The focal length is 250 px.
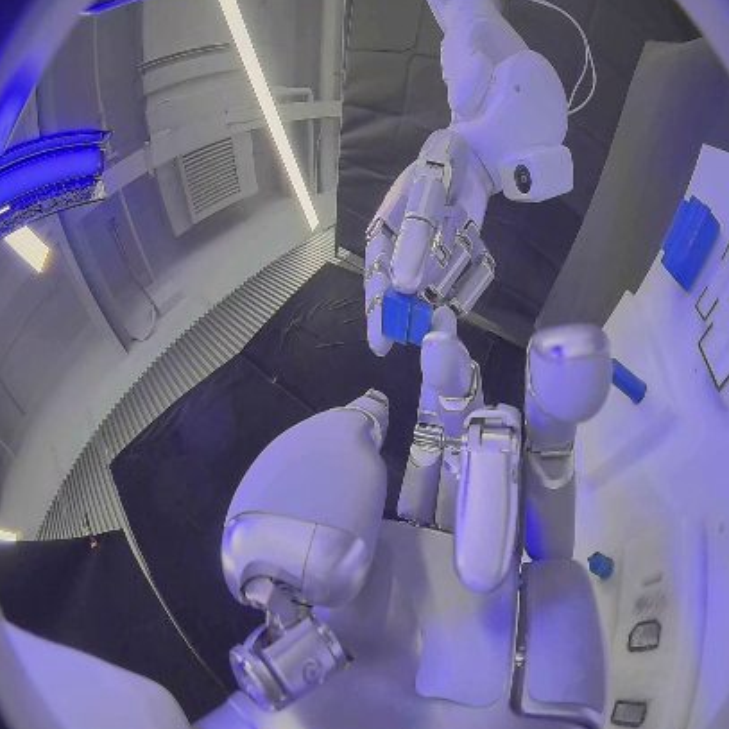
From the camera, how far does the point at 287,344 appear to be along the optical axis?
113.3 centimetres

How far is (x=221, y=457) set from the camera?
2.695 ft

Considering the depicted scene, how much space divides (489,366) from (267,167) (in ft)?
7.465

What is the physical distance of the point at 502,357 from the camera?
1035mm

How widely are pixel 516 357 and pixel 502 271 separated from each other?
0.339 meters

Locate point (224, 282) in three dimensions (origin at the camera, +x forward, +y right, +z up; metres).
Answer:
(1.525, -0.969, 0.463)

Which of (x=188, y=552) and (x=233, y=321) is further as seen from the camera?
(x=233, y=321)

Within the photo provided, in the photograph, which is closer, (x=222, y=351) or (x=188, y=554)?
(x=188, y=554)

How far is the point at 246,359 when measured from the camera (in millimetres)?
1100

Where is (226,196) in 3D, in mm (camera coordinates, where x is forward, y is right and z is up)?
(1699, -1152, 1115)

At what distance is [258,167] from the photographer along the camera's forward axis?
1.855 metres

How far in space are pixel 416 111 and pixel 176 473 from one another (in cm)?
148.6

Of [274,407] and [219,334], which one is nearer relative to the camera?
[274,407]

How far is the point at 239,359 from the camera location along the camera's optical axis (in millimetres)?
1100

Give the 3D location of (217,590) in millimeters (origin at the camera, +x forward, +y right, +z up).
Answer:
(564, -481, -552)

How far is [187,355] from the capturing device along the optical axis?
1.152 meters

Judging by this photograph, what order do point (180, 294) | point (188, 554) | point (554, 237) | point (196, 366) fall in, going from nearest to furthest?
point (188, 554) → point (554, 237) → point (196, 366) → point (180, 294)

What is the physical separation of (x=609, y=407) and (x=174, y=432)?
4.274ft

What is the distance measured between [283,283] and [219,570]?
3.971ft

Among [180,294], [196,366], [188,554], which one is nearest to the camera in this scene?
[188,554]

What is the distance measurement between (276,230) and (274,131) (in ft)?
2.281

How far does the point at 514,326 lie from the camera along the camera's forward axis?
1098 millimetres

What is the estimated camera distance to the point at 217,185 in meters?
1.588
